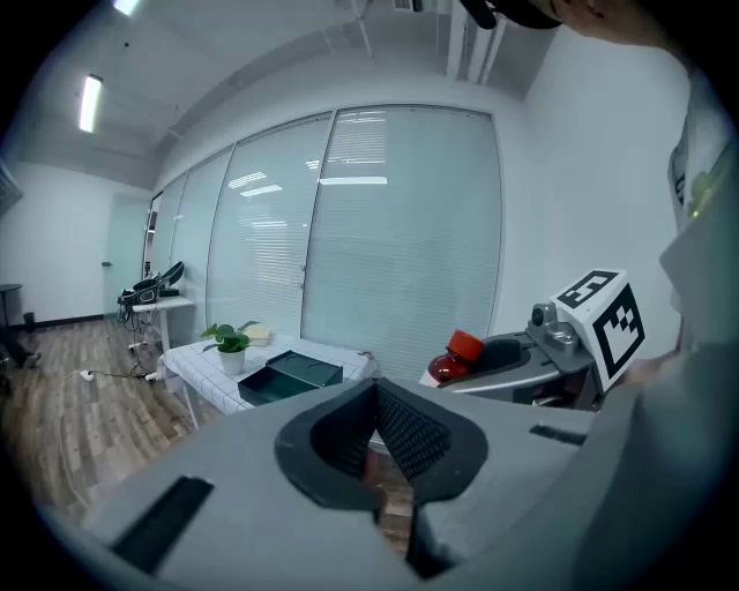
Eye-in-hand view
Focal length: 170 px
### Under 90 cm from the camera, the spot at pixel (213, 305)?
No

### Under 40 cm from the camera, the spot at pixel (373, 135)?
No

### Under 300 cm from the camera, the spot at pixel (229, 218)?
Yes

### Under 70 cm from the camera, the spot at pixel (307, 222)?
No

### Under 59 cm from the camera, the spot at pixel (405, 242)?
No

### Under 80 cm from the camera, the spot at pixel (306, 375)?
Yes

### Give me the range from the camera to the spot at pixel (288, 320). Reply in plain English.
106.1 cm, roughly.

